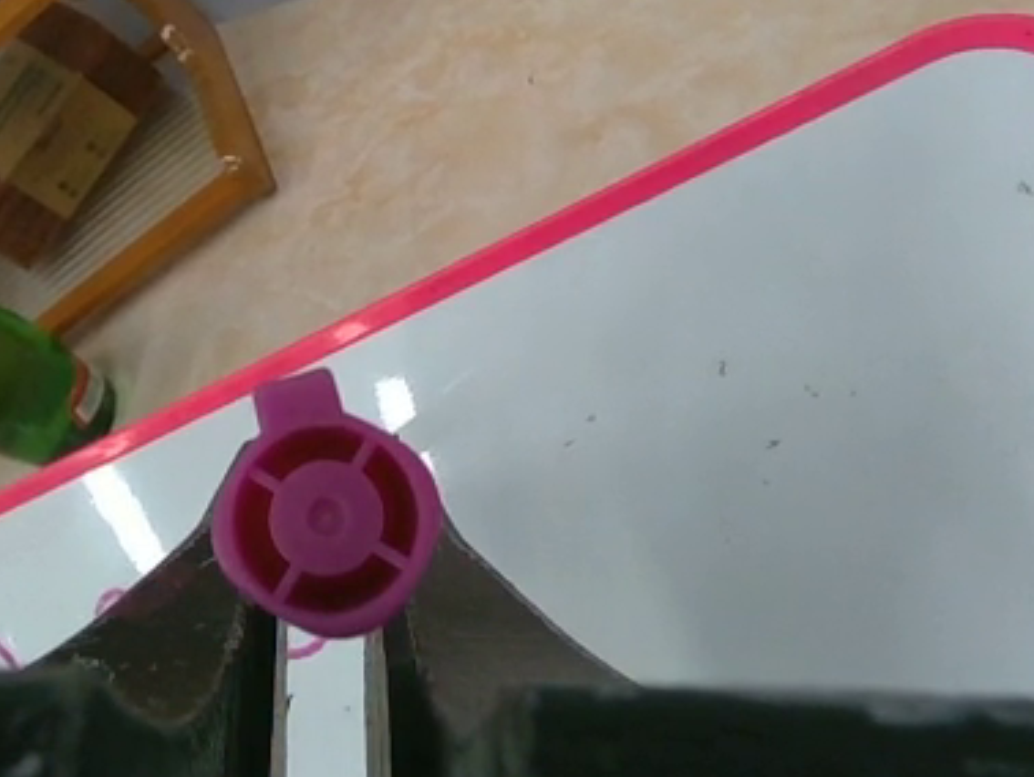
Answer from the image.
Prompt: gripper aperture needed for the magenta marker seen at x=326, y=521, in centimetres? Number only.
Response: 1.6

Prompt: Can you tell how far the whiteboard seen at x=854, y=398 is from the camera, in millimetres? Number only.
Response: 196

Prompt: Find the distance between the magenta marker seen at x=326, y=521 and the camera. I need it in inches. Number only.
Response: 3.2

